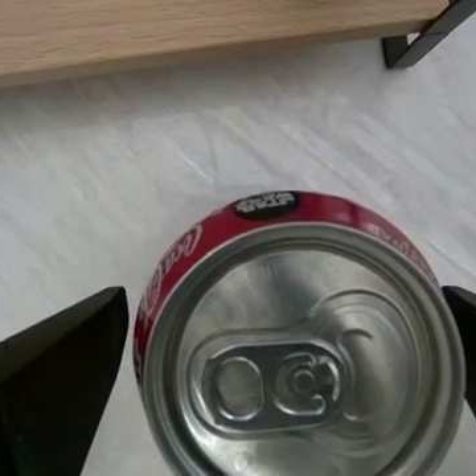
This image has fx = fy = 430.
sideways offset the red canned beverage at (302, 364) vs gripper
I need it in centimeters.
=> Right: 0.1cm.
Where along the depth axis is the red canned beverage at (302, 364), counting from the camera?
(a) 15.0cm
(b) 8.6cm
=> (b)
